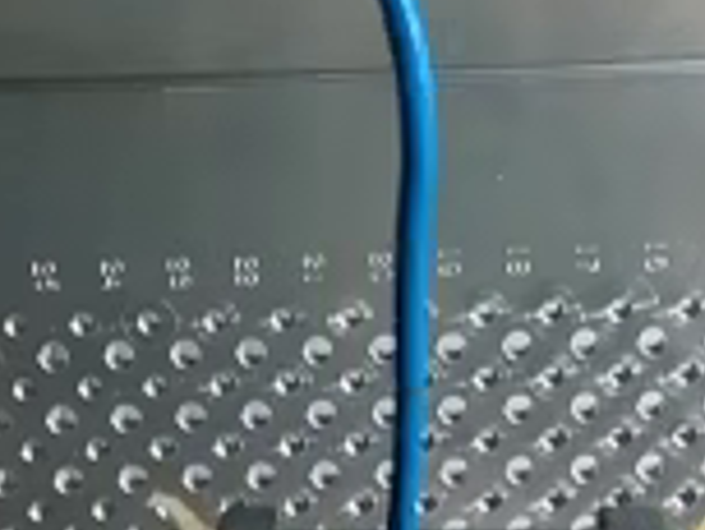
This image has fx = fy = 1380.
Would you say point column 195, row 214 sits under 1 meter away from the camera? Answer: yes
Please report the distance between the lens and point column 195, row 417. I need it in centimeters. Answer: 42.6 centimeters from the camera.
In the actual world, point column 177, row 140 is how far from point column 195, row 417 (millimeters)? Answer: Close to 85 millimeters.
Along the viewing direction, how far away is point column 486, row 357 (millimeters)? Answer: Maybe 411 millimeters.
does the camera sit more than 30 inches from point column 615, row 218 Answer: no
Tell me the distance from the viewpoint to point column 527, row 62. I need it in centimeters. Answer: The depth is 39.1 centimeters.
